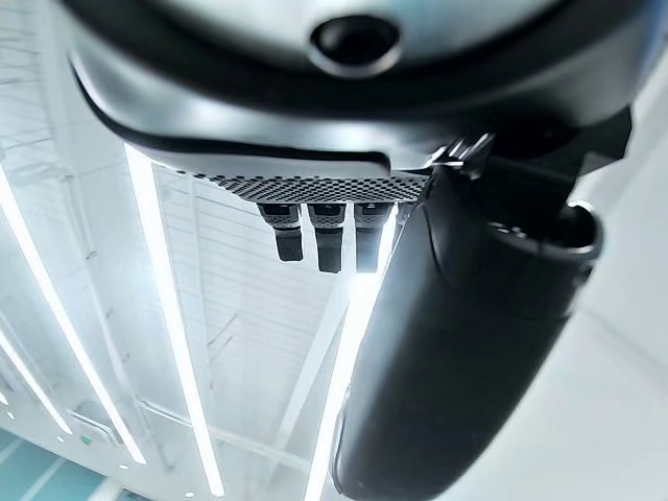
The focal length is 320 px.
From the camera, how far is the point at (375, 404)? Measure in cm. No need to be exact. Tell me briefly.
Roughly 8 cm.
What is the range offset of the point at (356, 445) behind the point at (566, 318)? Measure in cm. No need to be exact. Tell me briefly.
It's 3 cm deeper.
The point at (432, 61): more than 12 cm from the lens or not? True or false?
False
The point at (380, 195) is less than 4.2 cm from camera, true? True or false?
False
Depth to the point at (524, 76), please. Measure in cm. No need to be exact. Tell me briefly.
Roughly 5 cm from the viewpoint.
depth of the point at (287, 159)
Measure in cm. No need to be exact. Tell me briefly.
The camera is 6 cm from the point at (287, 159).
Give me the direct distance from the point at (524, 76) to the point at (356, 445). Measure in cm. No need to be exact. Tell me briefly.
Straight line: 10 cm.
